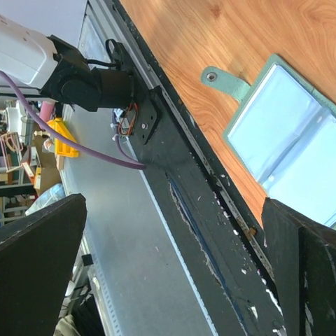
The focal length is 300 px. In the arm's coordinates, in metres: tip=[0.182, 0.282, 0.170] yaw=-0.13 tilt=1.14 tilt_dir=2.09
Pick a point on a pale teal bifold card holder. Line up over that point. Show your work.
Pale teal bifold card holder: at (311, 150)
Going straight down, the gripper lands at: (330, 180)
Gap right in the picture ≈ -0.016 m
Gap up in the picture ≈ 0.024 m
Picture right, in the arm's axes = (cos(yaw), sin(yaw)) = (cos(-0.13), sin(-0.13)) = (0.992, -0.130)
Picture up, in the arm's axes = (-sin(yaw), cos(yaw)) = (0.130, 0.992)
Move = gap right × picture right + gap up × picture up = -0.016 × (0.992, -0.130) + 0.024 × (0.130, 0.992) = (-0.013, 0.026) m
New position = tip + move = (0.182, 0.282) + (-0.013, 0.026) = (0.169, 0.308) m
Length of the move = √((-0.013)² + 0.026²) = 0.029 m
Already lined up (within 0.02 m)? 0.029 ≥ 0.02, so no
